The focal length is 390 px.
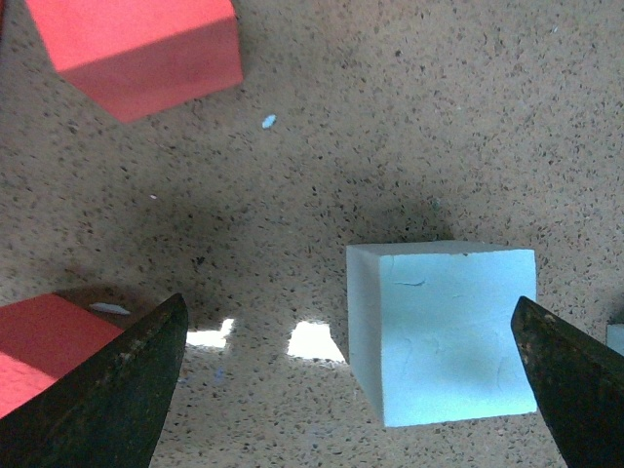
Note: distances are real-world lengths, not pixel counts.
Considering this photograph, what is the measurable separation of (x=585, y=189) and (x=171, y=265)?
220mm

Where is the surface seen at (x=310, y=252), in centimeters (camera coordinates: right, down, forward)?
(0.0, 0.6, 18.8)

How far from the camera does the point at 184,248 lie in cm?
17.9

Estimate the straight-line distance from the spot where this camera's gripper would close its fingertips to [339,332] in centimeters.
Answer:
9.2

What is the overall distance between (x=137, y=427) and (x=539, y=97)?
0.23m

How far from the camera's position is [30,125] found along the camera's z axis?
0.17m

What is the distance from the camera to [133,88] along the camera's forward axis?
0.15 m

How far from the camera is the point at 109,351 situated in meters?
0.08

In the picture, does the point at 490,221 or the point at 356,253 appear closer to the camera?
the point at 356,253

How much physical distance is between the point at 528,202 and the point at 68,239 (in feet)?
0.74

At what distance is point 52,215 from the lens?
17.0 centimetres

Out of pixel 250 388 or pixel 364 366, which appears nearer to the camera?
pixel 364 366

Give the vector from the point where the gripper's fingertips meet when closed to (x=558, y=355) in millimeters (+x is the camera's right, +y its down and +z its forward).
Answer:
(44, 7, -18)

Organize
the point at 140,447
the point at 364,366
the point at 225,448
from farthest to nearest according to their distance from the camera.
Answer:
the point at 225,448, the point at 364,366, the point at 140,447

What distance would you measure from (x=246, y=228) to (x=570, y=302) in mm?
177

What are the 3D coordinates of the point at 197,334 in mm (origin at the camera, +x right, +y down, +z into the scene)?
(-53, 44, 180)

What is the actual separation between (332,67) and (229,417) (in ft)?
0.58

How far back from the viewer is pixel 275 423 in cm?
18.6

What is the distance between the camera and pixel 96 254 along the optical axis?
173mm

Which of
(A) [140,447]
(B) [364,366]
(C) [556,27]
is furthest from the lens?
(C) [556,27]

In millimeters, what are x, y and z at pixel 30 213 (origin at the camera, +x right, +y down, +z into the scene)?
(-123, -12, 169)

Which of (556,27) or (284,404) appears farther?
(556,27)

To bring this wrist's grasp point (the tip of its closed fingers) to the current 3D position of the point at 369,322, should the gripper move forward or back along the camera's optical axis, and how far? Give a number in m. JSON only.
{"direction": "forward", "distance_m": 0.046}

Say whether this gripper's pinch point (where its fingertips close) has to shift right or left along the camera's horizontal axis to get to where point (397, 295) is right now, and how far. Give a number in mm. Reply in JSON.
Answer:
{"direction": "right", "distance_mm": 19}

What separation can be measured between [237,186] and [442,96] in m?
0.11

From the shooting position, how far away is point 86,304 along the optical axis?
171 millimetres

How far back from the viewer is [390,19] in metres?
0.20
